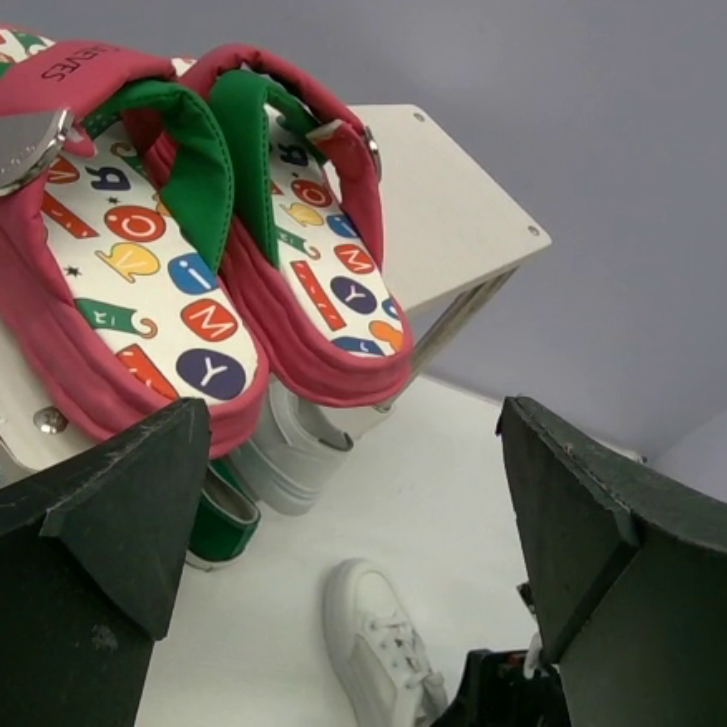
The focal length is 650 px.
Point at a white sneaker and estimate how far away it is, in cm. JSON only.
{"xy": [377, 651], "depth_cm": 58.2}
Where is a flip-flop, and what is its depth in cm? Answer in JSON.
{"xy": [93, 263], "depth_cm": 24.8}
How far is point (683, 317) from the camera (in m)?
0.871
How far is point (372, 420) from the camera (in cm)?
72.8
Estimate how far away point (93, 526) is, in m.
0.090
